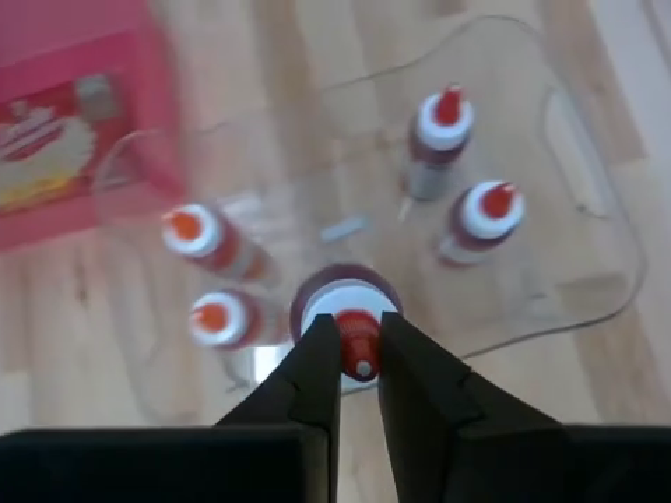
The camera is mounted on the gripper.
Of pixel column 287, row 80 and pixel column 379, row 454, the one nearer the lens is pixel column 379, row 454.
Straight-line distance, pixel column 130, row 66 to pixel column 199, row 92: 7 cm.
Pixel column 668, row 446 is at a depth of 4 cm.
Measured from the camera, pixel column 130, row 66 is 38 cm away.
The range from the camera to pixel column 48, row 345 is 34 cm.
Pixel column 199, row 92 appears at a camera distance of 37 cm.
